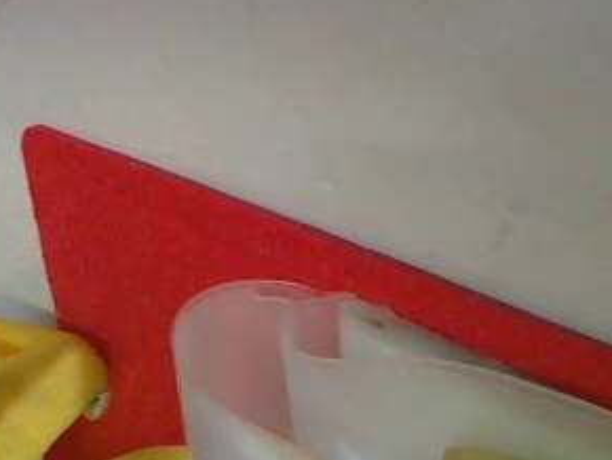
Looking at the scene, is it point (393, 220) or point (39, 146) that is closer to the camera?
point (393, 220)

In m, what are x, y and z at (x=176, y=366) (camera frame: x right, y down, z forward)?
(-0.022, 0.023, 0.143)

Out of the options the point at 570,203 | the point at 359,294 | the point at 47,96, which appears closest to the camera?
the point at 570,203

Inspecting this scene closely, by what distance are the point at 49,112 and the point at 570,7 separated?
9.5 cm

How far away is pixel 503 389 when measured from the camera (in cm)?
9.4

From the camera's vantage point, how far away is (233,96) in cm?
10.9

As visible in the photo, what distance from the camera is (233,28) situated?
104 millimetres

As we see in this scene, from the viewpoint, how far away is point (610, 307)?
8.4 centimetres

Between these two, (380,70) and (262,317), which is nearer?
(380,70)

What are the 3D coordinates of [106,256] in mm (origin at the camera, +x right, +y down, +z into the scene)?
(-35, 4, 145)

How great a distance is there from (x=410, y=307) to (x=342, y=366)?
0.013 metres

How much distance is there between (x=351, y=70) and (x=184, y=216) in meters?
0.042

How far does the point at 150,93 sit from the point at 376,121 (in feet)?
0.133

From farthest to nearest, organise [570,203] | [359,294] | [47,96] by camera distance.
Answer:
[47,96], [359,294], [570,203]

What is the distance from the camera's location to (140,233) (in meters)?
0.135

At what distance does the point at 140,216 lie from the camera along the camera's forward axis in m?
0.133

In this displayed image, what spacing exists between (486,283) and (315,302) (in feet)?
0.086

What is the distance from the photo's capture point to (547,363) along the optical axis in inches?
3.61

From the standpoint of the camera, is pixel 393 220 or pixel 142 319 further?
pixel 142 319

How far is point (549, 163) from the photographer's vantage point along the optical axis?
0.270 feet

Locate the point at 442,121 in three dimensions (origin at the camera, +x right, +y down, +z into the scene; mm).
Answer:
(15, -12, 89)

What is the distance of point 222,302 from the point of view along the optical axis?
12.4cm
